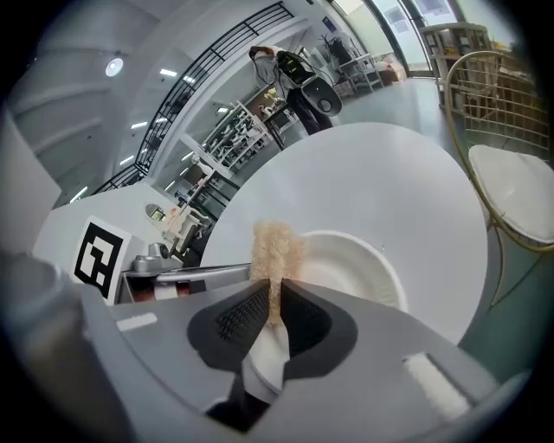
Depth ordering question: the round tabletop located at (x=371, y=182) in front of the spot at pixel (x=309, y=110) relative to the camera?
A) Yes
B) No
A
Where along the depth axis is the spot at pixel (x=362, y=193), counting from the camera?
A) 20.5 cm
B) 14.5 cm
B
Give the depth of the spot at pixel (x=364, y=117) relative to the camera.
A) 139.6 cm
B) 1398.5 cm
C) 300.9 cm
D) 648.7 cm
A
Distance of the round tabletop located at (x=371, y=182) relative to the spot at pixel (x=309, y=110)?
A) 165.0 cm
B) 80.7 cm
A
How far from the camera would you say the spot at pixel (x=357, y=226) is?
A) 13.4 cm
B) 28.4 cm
A
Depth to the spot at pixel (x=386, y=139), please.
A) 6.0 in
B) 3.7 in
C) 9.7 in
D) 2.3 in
A
